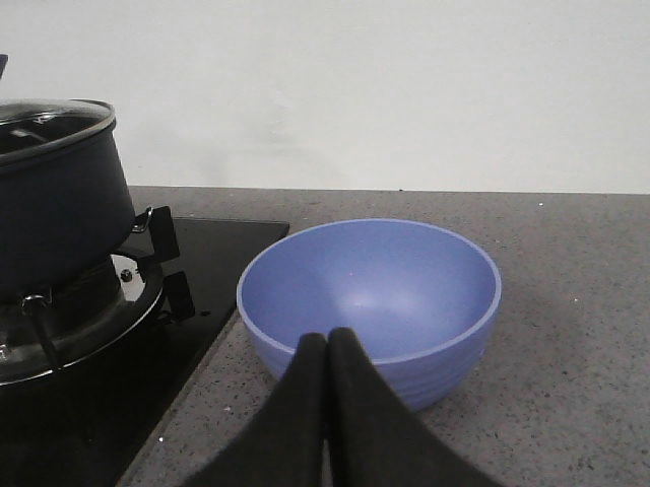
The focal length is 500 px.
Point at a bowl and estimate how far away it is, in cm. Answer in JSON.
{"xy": [416, 289], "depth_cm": 34.2}
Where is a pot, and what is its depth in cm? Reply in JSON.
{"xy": [66, 207], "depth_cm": 31.1}
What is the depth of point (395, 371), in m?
0.22
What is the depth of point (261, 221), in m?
0.52
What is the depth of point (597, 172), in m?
0.53
